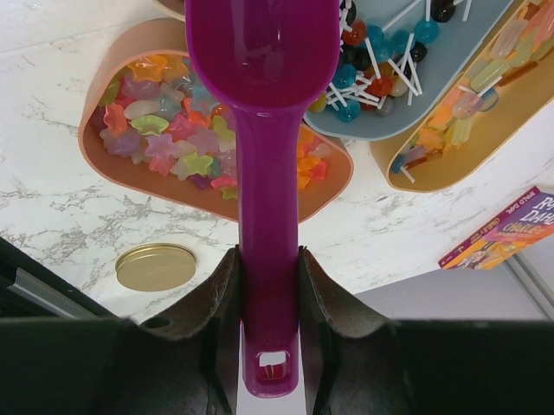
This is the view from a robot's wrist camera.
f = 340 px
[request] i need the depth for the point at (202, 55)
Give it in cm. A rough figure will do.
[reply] Its depth is about 9 cm.
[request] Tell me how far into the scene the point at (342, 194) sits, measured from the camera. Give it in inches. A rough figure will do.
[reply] 14 in or so.
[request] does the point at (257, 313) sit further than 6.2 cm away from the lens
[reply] Yes
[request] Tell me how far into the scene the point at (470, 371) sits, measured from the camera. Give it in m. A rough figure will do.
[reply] Depth: 0.03 m.
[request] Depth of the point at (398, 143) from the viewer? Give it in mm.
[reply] Close to 257 mm.
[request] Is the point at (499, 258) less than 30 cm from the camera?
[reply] No
